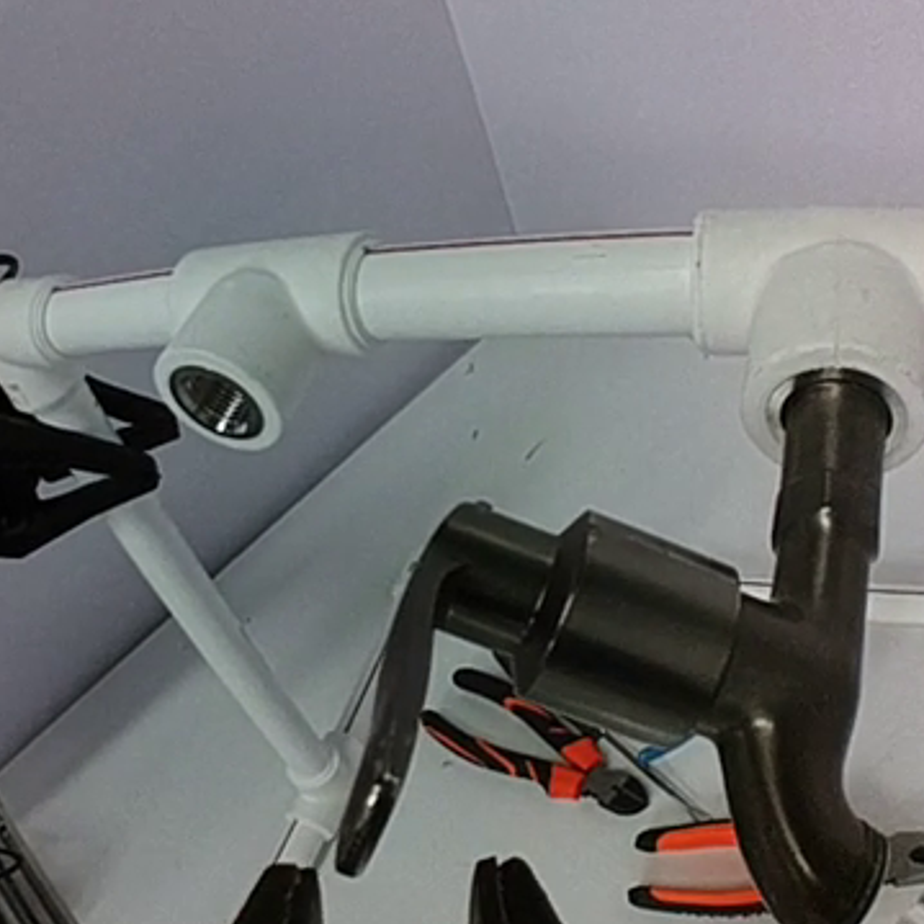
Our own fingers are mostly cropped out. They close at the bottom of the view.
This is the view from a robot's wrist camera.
**Question:** how far left or right do the fingers have to go to be in line with the white tee fitting at pixel column 876, row 294
Use mm.
**Answer:** 91 mm right

**Question:** vertical distance from gripper axis to the white tee fitting at pixel column 876, row 294 (end-effector frame) in mm?
**Answer:** 48 mm up

**Question:** Advance the TCP 35 mm along its approach direction: would it remain short of the white tee fitting at pixel column 876, row 294? (Y/N)
**Answer:** Y

